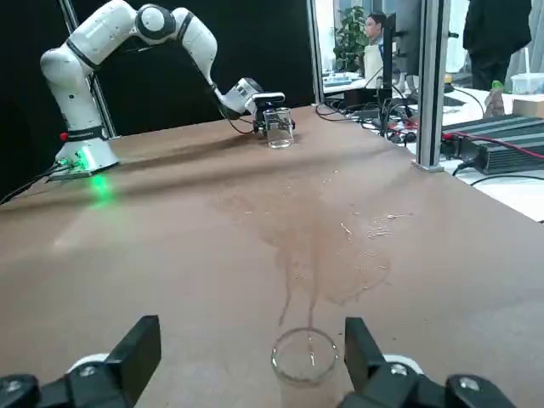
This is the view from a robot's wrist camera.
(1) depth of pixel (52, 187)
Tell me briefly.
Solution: About 1066 mm from the camera.
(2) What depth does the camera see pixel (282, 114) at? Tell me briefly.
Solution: Depth: 1128 mm.
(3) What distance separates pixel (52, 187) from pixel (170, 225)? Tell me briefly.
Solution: 650 mm
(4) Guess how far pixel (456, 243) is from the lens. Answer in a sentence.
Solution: It's 483 mm away.
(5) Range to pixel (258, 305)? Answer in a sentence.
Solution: It's 421 mm away.
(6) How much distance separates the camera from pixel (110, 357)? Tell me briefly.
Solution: About 108 mm from the camera.
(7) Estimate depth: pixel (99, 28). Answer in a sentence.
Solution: It's about 1057 mm away.
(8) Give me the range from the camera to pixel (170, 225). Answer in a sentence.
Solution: That's 677 mm.
